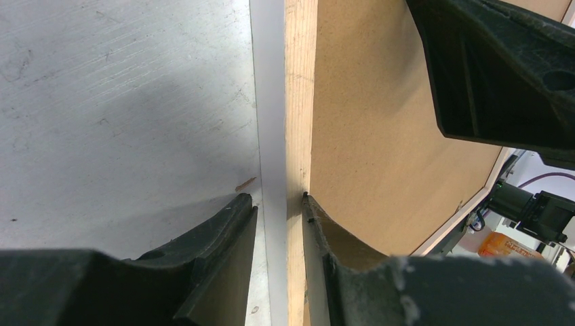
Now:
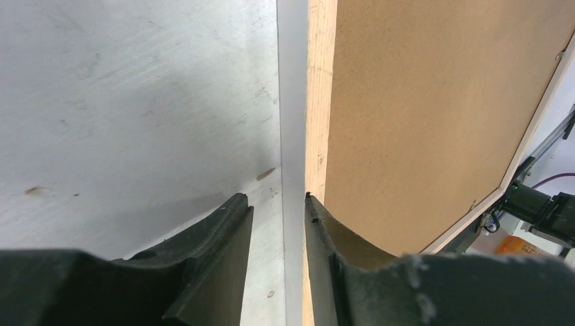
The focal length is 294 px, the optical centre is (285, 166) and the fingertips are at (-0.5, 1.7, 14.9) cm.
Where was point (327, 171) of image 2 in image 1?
[311, 184]
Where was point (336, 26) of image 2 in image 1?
[317, 28]
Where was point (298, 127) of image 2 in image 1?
[277, 138]
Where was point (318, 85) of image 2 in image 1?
[298, 93]
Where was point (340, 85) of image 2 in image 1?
[321, 93]
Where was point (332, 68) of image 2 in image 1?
[313, 74]
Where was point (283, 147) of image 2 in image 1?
[261, 158]
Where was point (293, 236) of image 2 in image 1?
[275, 248]
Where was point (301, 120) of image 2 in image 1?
[280, 132]
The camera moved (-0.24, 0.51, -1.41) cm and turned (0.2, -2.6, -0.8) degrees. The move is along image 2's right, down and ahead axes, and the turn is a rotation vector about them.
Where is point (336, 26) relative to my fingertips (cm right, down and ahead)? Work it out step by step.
In image 1: (317, 28)
Lens distortion: small
Without the rotation = (317, 28) rotated by (-0.2, 2.6, 0.8) degrees = (332, 29)
Parallax in x = 332 - 336 = -4 px, too small to triangulate
Depth: about 13.3 cm
Right of the camera = (x - centre x) * depth / focal length = (336 - 285) * 13.3 / 294 = 2.3 cm
Down from the camera = (y - centre y) * depth / focal length = (26 - 166) * 13.3 / 294 = -6.3 cm
Offset = (right, down, depth) - fingertips = (2.3, -6.3, 13.3) - (-0.5, 1.7, 14.9) = (2.8, -8.0, -1.6) cm
Between the fingers? no
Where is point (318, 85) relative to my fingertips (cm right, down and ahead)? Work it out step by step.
In image 1: (298, 93)
Lens distortion: small
Without the rotation = (298, 93) rotated by (-0.2, 2.6, 0.8) degrees = (312, 94)
Parallax in y = 94 - 85 = 9 px, too small to triangulate
Depth: about 13.2 cm
Right of the camera = (x - centre x) * depth / focal length = (318 - 285) * 13.2 / 294 = 1.5 cm
Down from the camera = (y - centre y) * depth / focal length = (85 - 166) * 13.2 / 294 = -3.6 cm
Offset = (right, down, depth) - fingertips = (1.5, -3.6, 13.2) - (-0.5, 1.7, 14.9) = (2.0, -5.3, -1.7) cm
Between the fingers? no
